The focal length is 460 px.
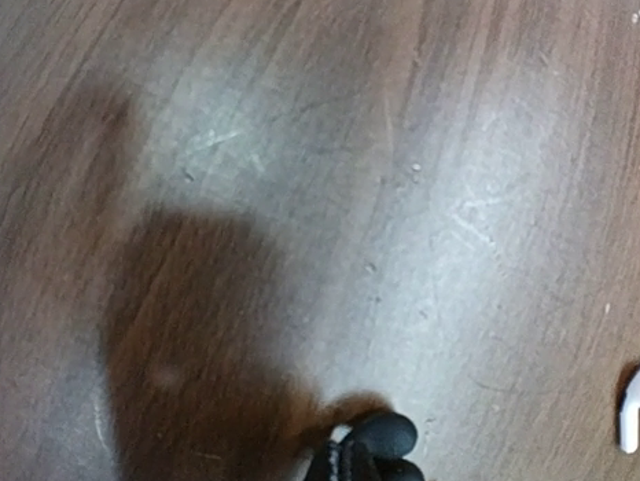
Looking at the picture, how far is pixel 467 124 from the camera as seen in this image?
4.35 inches

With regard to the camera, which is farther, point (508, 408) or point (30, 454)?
point (508, 408)

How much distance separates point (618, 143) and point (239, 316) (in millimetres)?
125

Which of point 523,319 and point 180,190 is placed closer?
point 180,190

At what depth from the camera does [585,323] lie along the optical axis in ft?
0.405

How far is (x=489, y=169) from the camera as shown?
11.3 centimetres

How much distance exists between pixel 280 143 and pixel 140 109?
32mm

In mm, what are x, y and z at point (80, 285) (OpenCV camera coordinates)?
(-52, 10, 91)

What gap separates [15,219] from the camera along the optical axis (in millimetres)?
87

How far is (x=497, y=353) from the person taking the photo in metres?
0.116

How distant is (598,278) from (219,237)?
110 millimetres

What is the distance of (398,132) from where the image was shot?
0.106m

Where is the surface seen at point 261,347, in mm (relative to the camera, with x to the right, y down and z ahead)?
(-13, 24, 101)

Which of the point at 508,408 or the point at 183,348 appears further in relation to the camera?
the point at 508,408

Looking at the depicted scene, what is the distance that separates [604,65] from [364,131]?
0.090 metres

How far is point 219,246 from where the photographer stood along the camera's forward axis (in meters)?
0.098

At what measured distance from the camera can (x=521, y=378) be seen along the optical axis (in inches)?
4.64

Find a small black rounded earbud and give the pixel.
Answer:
[387, 434]
